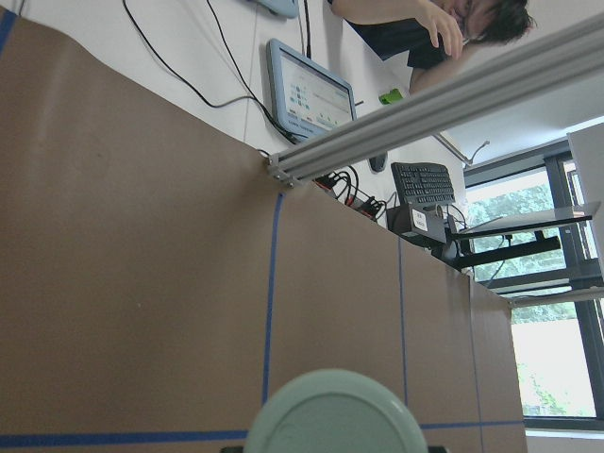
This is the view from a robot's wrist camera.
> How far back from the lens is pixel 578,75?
0.443 meters
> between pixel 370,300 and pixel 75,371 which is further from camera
pixel 370,300
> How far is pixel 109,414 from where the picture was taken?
0.422 meters
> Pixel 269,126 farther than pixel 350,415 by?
0.690 meters
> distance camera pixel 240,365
0.557 meters
